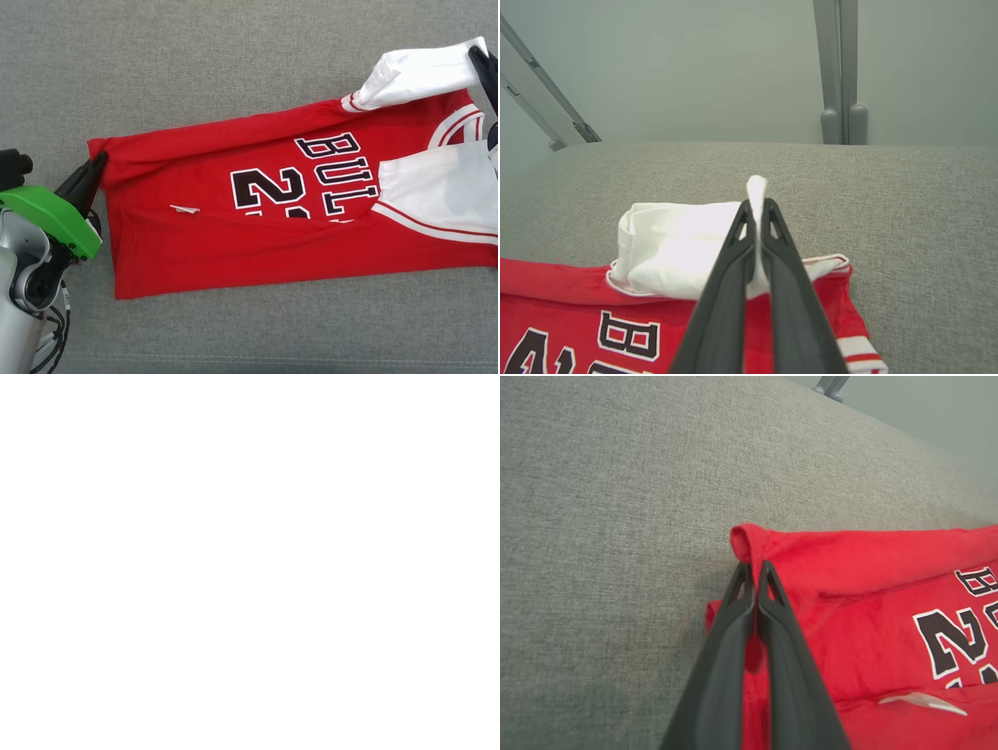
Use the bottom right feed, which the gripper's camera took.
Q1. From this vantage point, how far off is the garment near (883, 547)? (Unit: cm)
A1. Its depth is about 16.9 centimeters.

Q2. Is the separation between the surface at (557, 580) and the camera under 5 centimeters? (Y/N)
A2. N.

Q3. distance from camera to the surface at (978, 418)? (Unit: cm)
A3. It's about 66.9 centimeters away.

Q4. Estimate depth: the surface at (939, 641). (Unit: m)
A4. Close to 0.179 meters.

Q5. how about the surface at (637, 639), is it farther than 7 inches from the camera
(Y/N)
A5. N.

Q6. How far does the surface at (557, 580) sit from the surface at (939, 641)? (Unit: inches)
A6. roughly 9.2 inches

